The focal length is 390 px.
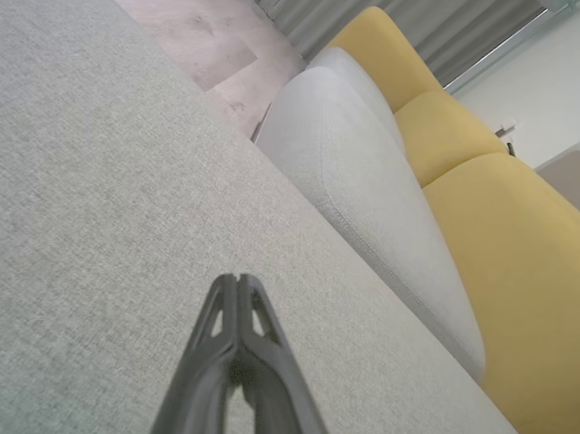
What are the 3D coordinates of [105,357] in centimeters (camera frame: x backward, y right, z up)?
(-12.9, -6.7, -5.1)

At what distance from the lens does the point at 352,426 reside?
217 millimetres

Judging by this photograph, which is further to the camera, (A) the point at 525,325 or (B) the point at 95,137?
(A) the point at 525,325

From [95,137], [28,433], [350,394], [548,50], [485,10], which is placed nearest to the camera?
[28,433]

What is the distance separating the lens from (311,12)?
3.432 m

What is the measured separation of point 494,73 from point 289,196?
3207 millimetres

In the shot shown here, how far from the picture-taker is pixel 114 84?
0.243 meters

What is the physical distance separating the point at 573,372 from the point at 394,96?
7.607ft

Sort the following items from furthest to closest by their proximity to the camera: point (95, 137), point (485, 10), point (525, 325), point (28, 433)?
point (485, 10), point (525, 325), point (95, 137), point (28, 433)

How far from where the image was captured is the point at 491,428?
417 millimetres

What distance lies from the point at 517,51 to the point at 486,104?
2.247 ft

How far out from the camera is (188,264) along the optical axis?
0.190 metres

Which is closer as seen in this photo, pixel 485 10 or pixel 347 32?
pixel 347 32

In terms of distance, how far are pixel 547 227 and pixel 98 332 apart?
1221 millimetres

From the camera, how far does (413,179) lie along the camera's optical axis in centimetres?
128.2

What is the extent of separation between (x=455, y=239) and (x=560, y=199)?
300mm

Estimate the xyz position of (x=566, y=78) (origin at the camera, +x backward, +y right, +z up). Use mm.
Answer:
(-2314, 1465, 738)

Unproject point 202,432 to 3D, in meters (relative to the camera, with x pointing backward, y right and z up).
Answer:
(-0.058, -0.014, -0.035)

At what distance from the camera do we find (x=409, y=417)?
10.77 inches

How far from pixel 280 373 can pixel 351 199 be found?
60.4cm

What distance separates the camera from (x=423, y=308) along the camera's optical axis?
0.696 m

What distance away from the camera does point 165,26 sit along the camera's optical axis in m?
1.462

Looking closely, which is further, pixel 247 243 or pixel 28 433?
pixel 247 243
